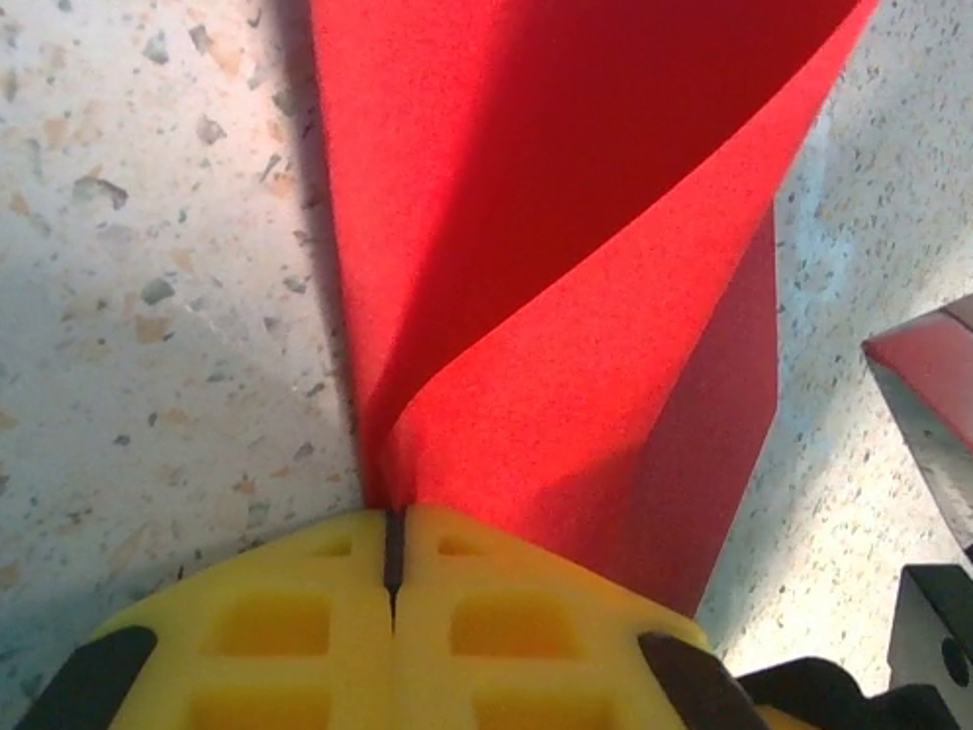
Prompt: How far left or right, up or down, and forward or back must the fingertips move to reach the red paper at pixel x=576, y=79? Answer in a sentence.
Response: The move is 2.2 centimetres right, 5.1 centimetres up and 2.7 centimetres forward.

